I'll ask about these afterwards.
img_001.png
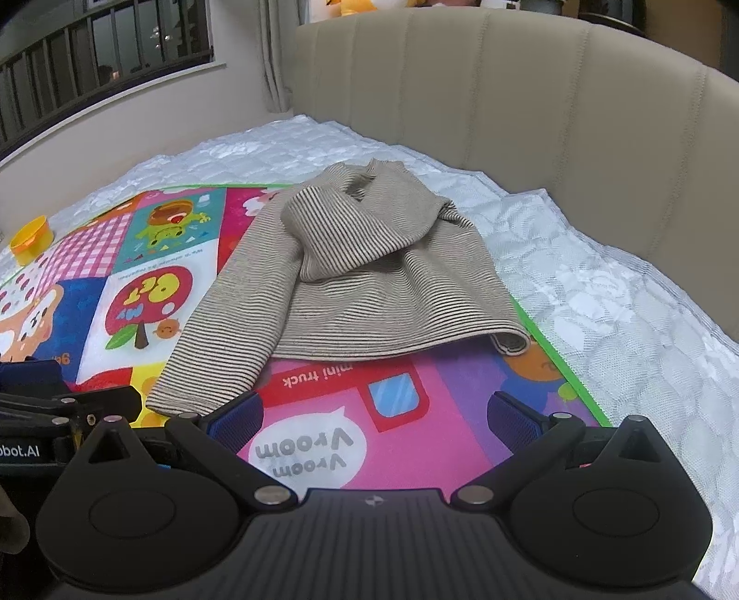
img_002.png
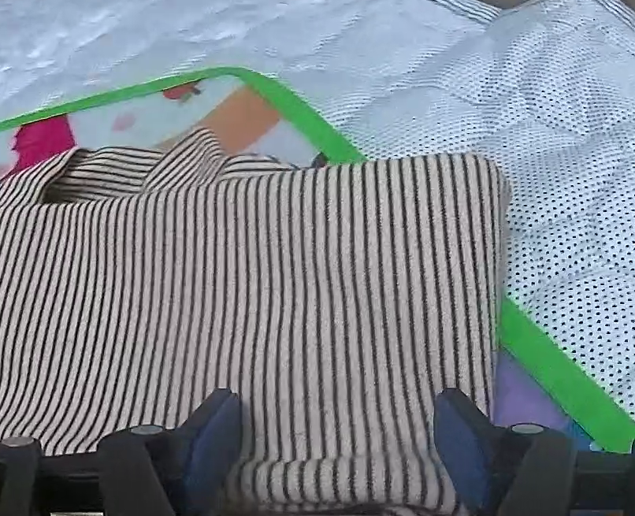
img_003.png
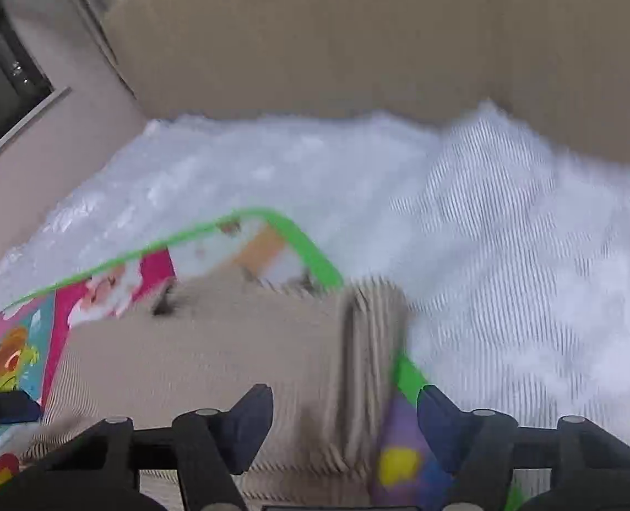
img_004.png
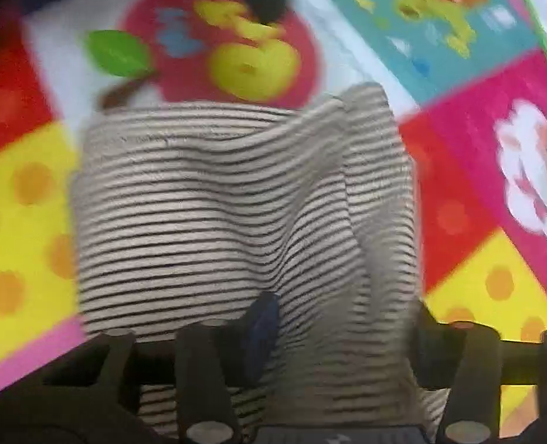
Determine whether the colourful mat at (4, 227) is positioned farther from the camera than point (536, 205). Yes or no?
No
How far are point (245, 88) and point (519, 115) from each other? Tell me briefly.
approx 218 mm
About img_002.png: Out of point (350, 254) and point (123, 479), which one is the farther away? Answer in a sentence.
I'd go with point (350, 254).
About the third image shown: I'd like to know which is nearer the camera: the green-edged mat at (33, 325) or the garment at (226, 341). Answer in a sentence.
The garment is closer.
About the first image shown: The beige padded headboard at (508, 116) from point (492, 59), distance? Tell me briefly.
approx 108 mm
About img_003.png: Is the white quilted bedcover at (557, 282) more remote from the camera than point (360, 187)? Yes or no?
No
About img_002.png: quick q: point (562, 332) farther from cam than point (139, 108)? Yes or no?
No
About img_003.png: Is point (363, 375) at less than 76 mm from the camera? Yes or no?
No
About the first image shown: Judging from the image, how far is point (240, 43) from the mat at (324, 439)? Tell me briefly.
Somewhere around 1978 mm.
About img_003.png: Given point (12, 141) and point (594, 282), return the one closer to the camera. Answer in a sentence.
I'd say point (594, 282).
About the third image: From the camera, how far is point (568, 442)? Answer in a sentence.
It's about 70 mm away.
